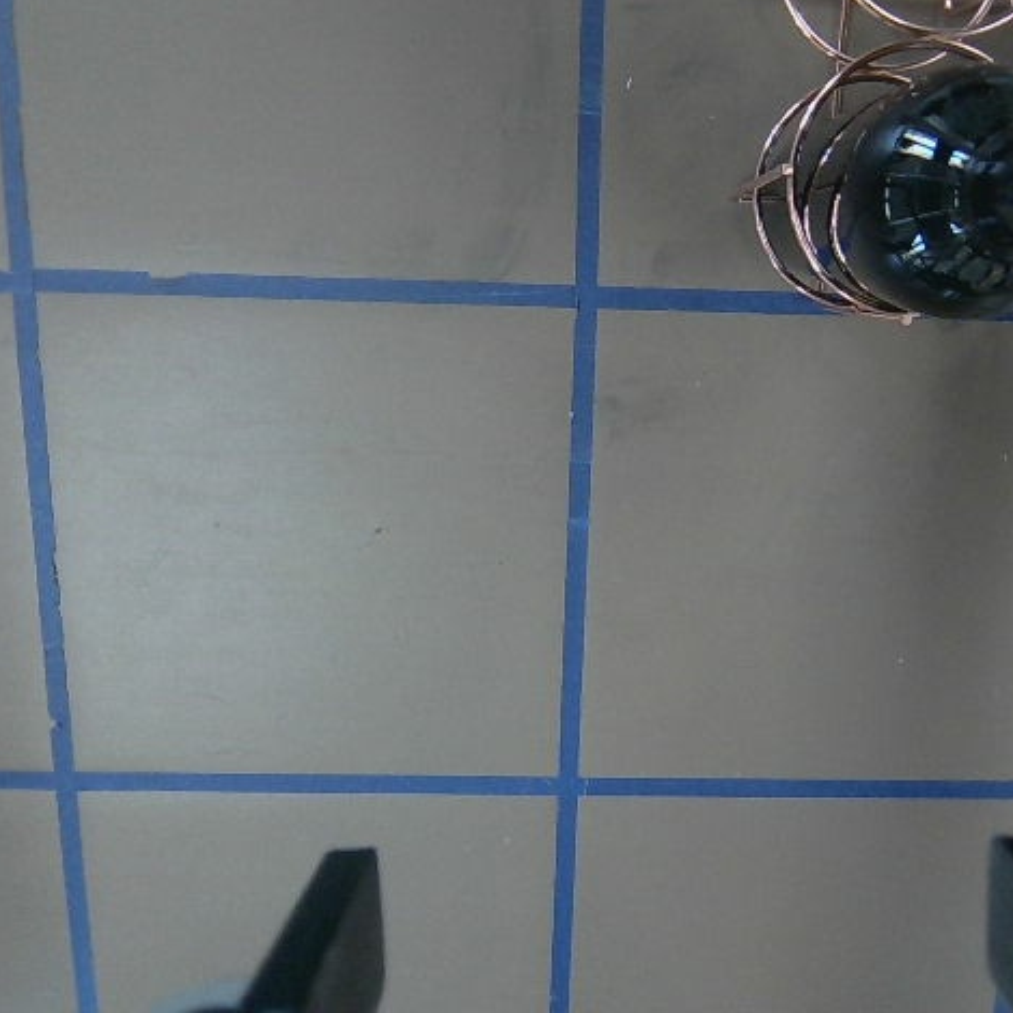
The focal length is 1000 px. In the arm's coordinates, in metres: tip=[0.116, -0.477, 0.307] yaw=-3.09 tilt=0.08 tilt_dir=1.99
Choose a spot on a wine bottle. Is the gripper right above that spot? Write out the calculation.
Wine bottle: pixel (975, 182)
Where the gripper would land: (611, 508)
Gap right in the image ≈ 0.090 m
Gap up in the image ≈ 0.121 m
Image right, in the arm's axes = (cos(yaw), sin(yaw)) = (cos(-3.09), sin(-3.09)) = (-0.999, -0.052)
Image up, in the arm's axes = (-sin(yaw), cos(yaw)) = (0.052, -0.999)
Move = gap right * image right + gap up * image up = 0.090 * (-0.999, -0.052) + 0.121 * (0.052, -0.999) = (-0.084, -0.126) m
Target = tip + move = (0.116, -0.477) + (-0.084, -0.126) = (0.032, -0.603) m
Distance to move = sqrt((-0.084)^2 + (-0.126)^2) = 0.151 m
Lined up (within 0.02 m)? 0.151 >= 0.02, so no
